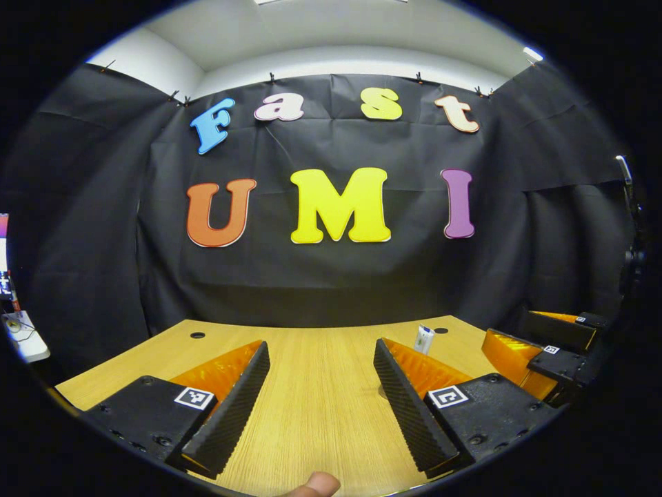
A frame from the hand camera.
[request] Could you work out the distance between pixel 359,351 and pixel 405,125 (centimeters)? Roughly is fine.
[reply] Just about 80 centimeters.
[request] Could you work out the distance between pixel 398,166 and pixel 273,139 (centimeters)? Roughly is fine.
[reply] Just about 42 centimeters.
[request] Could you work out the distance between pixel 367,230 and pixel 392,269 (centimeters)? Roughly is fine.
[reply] Just about 15 centimeters.
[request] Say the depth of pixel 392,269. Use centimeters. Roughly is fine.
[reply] That's 63 centimeters.
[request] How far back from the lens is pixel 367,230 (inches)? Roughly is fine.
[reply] 25 inches.
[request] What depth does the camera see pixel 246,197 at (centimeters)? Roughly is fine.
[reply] Depth: 64 centimeters.
